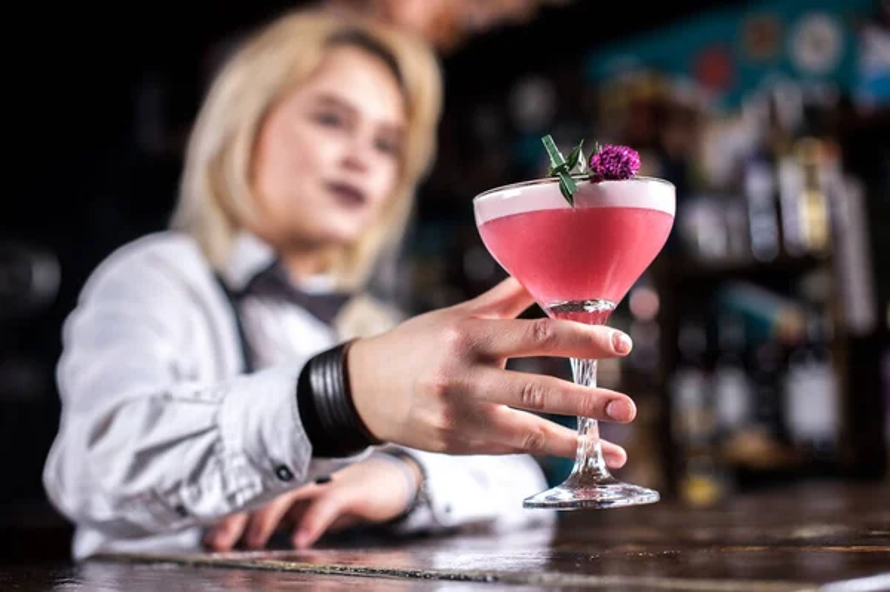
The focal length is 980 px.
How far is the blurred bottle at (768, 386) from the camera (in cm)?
327.7
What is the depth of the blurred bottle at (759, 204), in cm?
318.9
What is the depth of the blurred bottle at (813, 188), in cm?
313.1
